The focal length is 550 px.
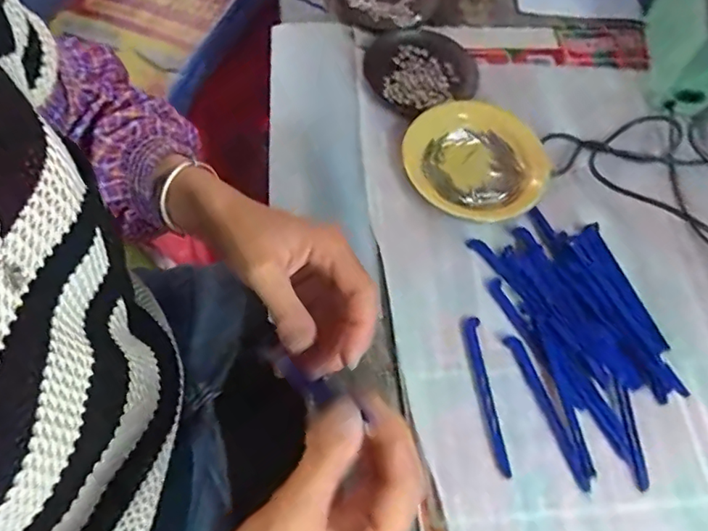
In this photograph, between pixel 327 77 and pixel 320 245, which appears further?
pixel 327 77

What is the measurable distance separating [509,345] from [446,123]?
21.6 cm

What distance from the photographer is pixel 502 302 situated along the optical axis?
0.461 m

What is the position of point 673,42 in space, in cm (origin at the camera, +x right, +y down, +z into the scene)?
(32.6, -22.8, 56.2)

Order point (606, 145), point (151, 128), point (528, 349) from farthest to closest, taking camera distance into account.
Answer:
point (606, 145) > point (528, 349) > point (151, 128)

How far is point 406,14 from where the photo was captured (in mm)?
590

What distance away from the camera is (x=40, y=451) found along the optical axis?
0.806 ft

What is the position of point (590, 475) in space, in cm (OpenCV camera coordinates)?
(17.2, 15.3, 40.0)

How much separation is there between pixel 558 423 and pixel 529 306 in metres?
0.095

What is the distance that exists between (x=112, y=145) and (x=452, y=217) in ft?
0.924

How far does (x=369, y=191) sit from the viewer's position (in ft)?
1.623

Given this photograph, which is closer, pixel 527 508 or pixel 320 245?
pixel 320 245

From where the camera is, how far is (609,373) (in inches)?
17.11

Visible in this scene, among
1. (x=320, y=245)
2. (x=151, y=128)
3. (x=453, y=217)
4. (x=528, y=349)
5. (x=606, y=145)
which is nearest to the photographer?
(x=320, y=245)

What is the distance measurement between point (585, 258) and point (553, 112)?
0.571 ft

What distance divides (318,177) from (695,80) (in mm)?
370

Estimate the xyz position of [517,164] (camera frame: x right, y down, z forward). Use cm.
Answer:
(15.4, -9.6, 51.8)

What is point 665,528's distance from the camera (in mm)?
391

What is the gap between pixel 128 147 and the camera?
387mm

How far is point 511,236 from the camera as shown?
0.489 metres

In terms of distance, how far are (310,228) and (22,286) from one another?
0.150 metres

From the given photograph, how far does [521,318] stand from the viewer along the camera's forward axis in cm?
45.4

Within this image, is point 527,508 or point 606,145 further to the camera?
point 606,145
